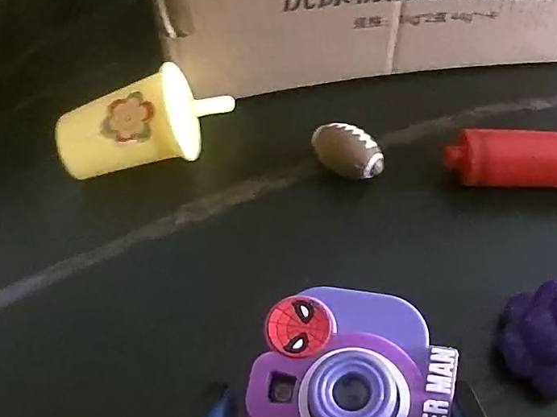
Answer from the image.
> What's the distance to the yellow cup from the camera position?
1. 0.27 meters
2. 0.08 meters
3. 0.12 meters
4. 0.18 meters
4. 0.18 meters
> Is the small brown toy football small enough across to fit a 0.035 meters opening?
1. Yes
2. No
1. Yes
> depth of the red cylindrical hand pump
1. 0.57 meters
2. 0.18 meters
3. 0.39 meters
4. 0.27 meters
2. 0.18 meters
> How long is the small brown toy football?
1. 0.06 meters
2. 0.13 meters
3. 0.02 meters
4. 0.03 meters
4. 0.03 meters
